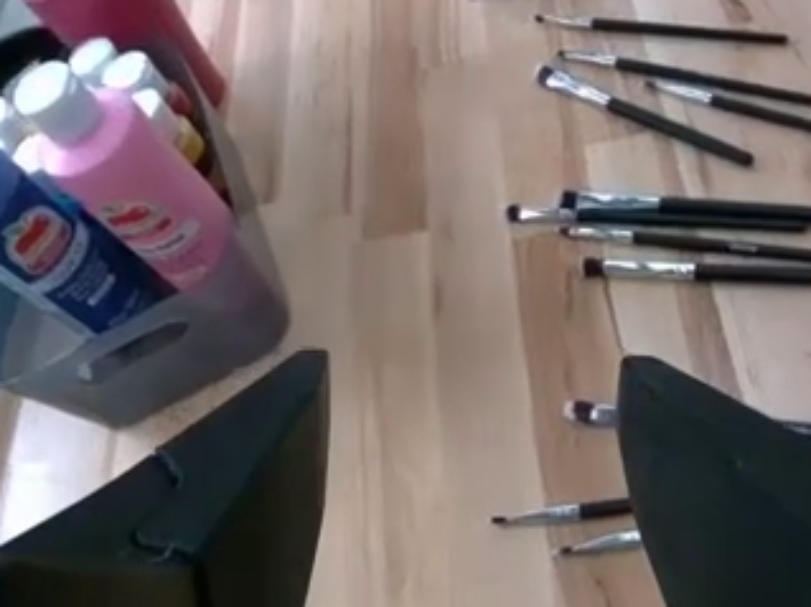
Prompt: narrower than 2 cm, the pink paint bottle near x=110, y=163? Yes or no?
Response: no

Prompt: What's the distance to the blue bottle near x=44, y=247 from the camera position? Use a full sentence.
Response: From the look of it, the blue bottle near x=44, y=247 is 36.0 cm from the camera.

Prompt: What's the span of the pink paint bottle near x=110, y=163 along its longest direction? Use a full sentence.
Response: The span of the pink paint bottle near x=110, y=163 along its longest direction is 11.5 cm.

